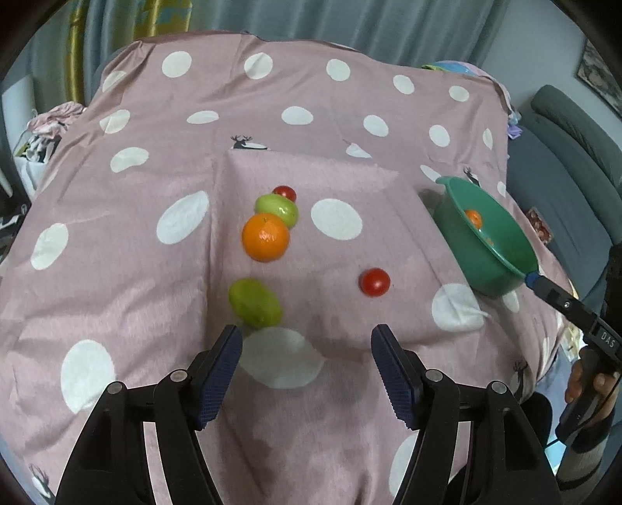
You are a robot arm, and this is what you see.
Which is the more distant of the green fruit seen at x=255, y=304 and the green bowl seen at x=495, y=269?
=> The green bowl
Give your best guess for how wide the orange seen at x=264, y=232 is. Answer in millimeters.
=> About 44 millimeters
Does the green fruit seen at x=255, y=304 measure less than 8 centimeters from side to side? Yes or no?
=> Yes
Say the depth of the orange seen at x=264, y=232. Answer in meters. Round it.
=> About 0.21 meters
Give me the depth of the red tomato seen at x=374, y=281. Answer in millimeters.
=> About 226 millimeters
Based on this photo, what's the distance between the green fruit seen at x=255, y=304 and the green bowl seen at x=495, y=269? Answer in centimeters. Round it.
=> About 27 centimeters
